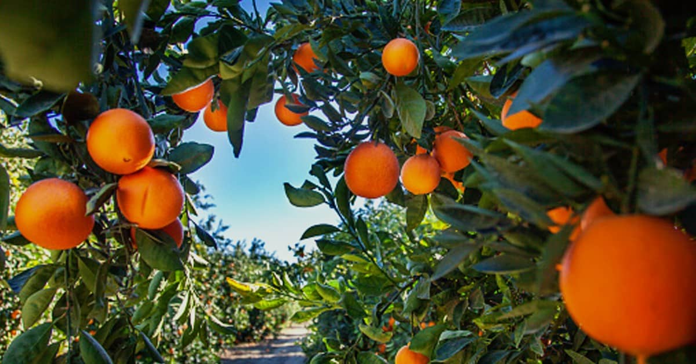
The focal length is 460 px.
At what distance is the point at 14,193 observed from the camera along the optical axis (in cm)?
414

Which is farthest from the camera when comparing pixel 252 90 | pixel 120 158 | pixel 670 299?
pixel 252 90

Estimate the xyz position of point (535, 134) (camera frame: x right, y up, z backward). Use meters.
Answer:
(0.17, 0.04, -0.41)

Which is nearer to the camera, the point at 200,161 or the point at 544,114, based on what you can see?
the point at 544,114

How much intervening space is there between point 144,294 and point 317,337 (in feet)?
11.7

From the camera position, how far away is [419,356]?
3.59 feet

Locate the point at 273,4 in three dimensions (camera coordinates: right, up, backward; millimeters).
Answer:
(-167, 398, -1021)

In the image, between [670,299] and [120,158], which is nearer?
[670,299]

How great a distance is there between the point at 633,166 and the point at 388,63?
0.68 meters

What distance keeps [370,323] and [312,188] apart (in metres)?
0.56

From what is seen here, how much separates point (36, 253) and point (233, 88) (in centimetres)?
440

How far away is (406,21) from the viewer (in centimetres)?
126

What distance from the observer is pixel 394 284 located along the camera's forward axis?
1256mm

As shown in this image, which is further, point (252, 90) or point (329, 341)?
point (329, 341)

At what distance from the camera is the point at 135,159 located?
2.43ft

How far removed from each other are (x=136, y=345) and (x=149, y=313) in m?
0.15

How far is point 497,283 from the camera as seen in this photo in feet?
3.39

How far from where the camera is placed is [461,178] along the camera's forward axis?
1132 millimetres

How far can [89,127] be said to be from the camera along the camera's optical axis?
0.77m

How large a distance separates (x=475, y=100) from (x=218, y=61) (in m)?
0.76

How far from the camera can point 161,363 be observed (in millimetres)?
1013

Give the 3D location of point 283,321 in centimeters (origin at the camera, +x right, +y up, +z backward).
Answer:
(-171, -370, -1209)

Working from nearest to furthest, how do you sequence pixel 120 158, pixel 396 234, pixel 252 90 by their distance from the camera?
1. pixel 120 158
2. pixel 252 90
3. pixel 396 234
